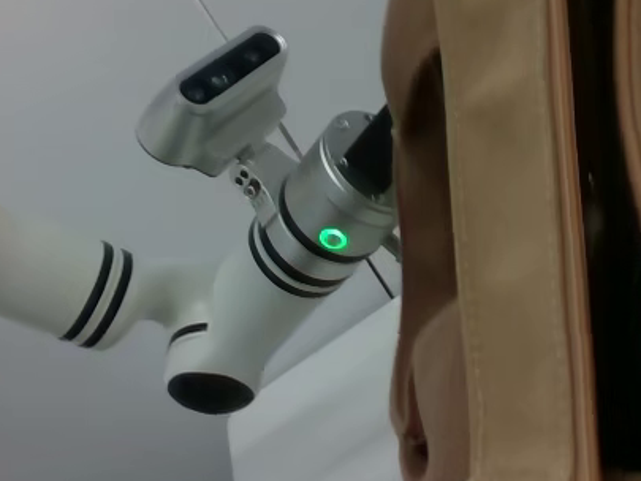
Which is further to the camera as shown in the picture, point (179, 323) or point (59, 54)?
point (59, 54)

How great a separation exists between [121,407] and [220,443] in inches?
3.78

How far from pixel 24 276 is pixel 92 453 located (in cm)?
41.4

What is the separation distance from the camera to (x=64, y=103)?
824mm

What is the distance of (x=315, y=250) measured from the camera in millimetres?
417

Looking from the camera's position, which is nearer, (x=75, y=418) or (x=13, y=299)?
(x=13, y=299)

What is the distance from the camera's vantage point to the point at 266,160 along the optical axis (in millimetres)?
433

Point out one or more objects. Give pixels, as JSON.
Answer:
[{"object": "khaki food bag", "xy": [508, 143]}]

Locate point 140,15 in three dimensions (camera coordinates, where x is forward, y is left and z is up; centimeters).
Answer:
(83.0, 15.7, 19.6)

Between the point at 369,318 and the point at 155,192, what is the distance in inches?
9.05

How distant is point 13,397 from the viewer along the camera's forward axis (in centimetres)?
84.1

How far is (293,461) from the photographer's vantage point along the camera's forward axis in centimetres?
72.8

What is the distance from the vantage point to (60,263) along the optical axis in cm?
49.6

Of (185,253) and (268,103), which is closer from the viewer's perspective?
(268,103)

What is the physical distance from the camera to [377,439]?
2.221 feet

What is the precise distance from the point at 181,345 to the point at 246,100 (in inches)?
5.83

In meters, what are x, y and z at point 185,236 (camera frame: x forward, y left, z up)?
(0.856, 0.120, 0.004)

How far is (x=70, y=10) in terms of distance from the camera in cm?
81.8
